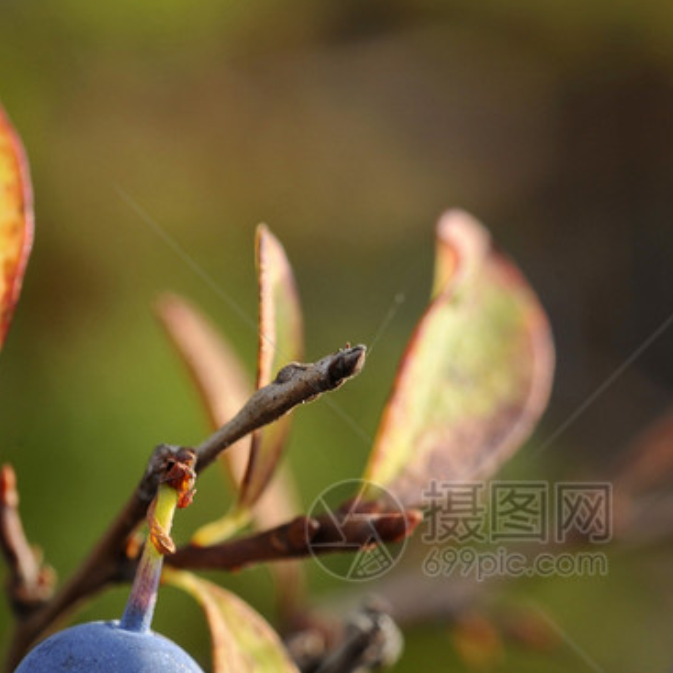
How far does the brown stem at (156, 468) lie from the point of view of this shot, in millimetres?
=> 78
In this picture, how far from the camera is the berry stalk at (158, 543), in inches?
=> 3.1
